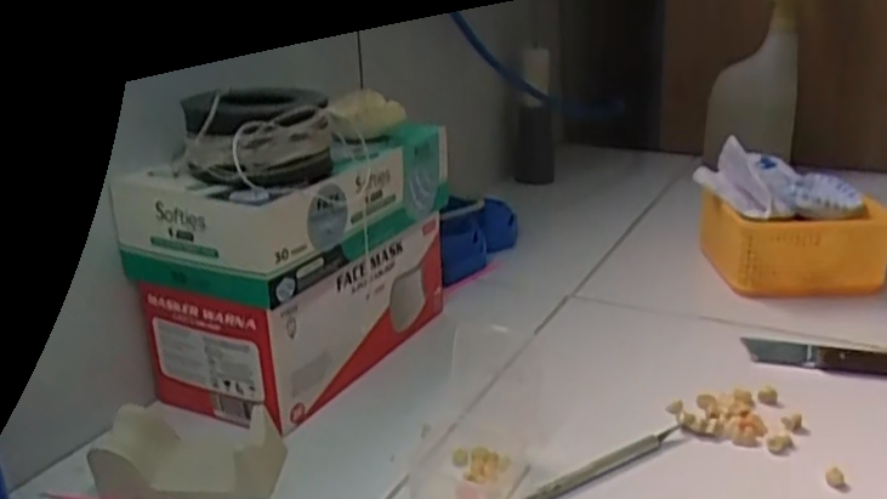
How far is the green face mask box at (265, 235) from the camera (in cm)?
52.7
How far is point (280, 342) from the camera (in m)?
0.516
